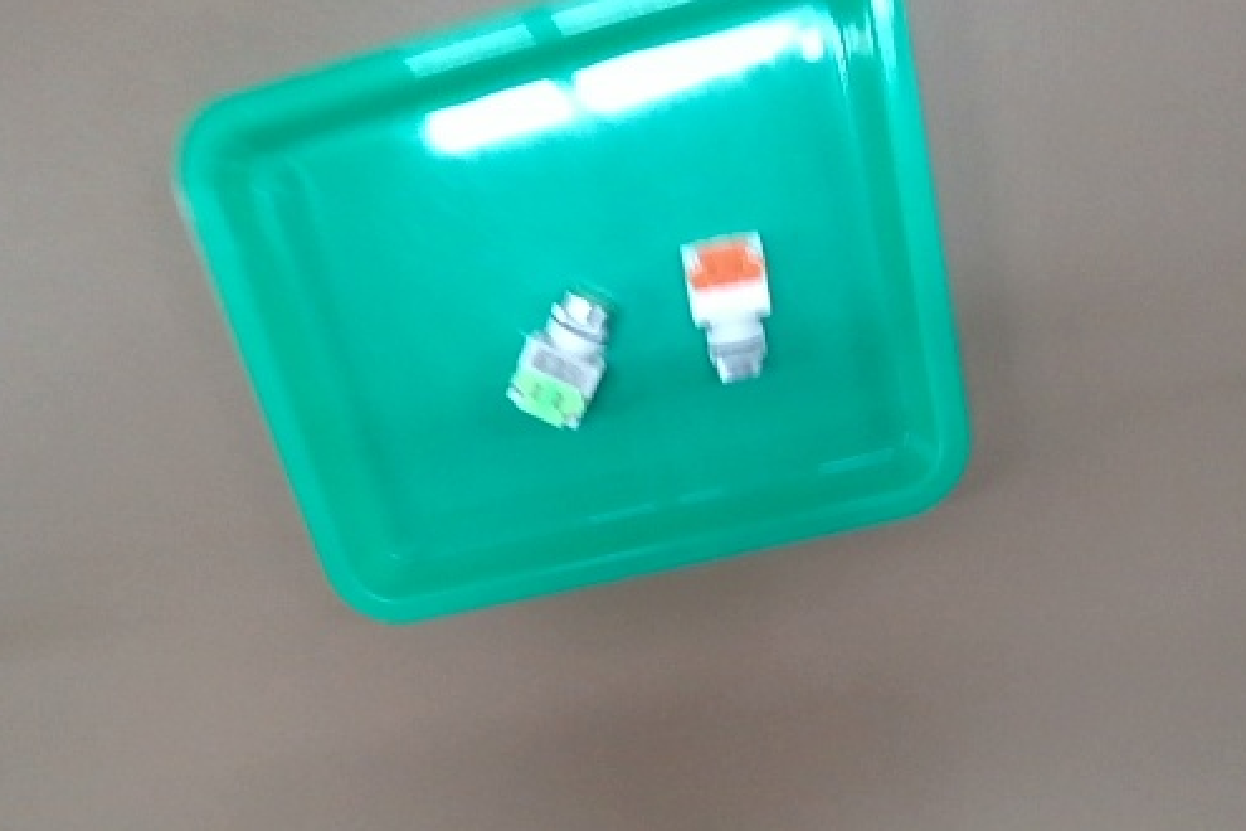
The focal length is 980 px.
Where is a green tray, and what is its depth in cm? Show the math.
Pixel: (393, 210)
Opposite edges: (246, 362), (933, 203)
Size in pixels = √((933 − 246)² + (362 − 203)²) = 705 px
Actual size ≈ 33.0 cm
Depth = focal length × actual size / size in pixels = 980 × 33.0 / 705 = 45.9 cm
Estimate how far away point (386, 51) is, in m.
0.428
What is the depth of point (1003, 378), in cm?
48.2
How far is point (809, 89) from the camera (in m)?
0.444
